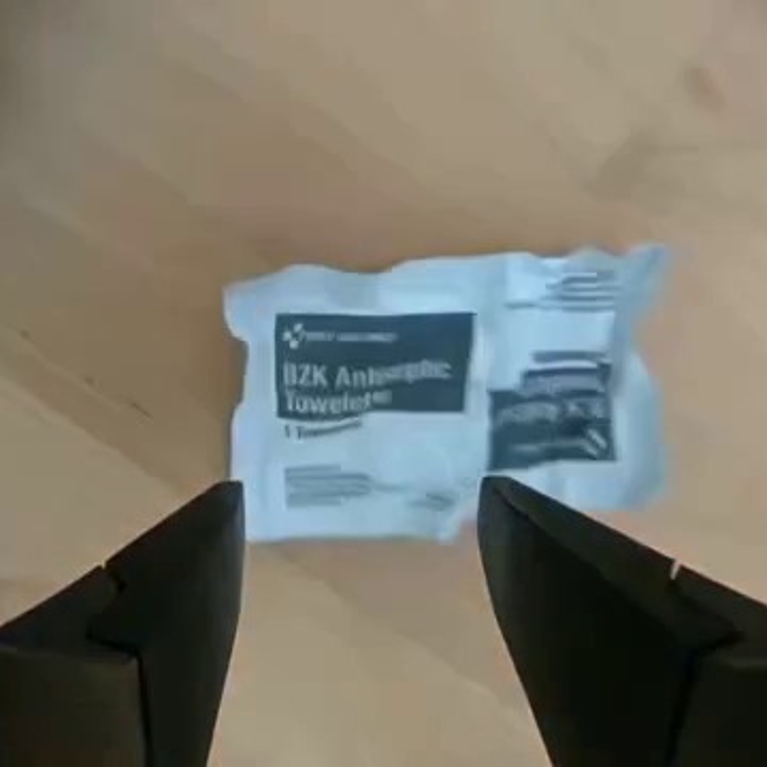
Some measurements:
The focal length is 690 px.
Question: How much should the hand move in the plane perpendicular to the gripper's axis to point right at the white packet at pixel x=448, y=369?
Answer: 0.7 in to the right; 0.5 in up.

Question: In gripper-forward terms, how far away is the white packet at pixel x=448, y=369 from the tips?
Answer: 1.1 in.

